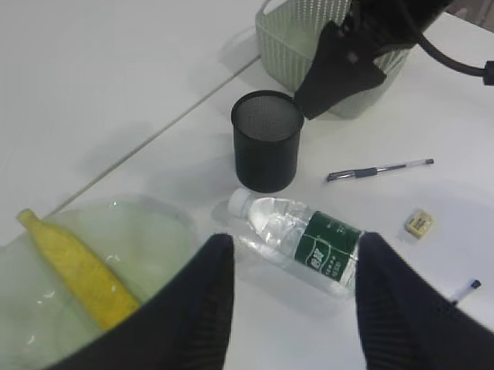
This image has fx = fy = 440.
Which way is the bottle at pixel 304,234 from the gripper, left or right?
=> right
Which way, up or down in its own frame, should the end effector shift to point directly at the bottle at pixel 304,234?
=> down
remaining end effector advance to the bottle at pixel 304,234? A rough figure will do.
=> 30 cm
